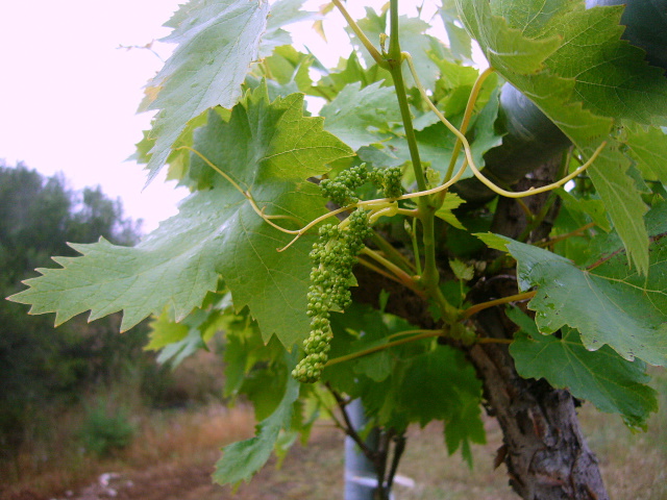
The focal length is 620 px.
| object width the large green leaf at (x=213, y=232) | 4.7 inches. |
| straight-line distance the large green leaf at (x=213, y=232) to the young grape bunch at (x=338, y=261) | 4.0 inches. |
| physical length of the young grape bunch at (x=338, y=261) | 3.7 inches. |
| the large green leaf at (x=213, y=232) estimated length | 6.8 inches. |
| the large green leaf at (x=213, y=232) camera distance | 13.1 inches. |
| depth to the young grape bunch at (x=338, y=261) | 10.1 inches. |
